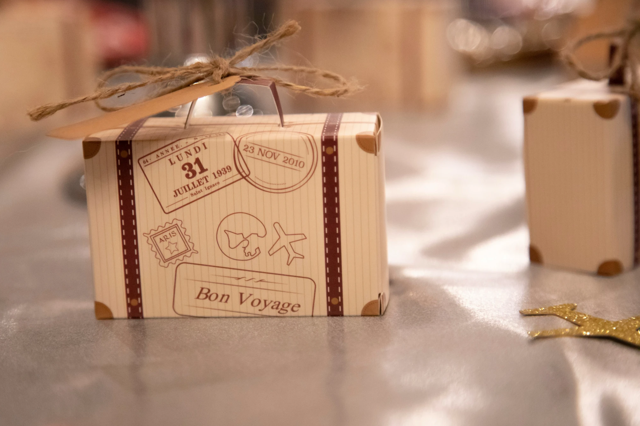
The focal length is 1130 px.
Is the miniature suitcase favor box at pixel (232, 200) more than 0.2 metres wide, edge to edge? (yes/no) no
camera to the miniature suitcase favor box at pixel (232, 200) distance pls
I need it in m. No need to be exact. 0.32 metres
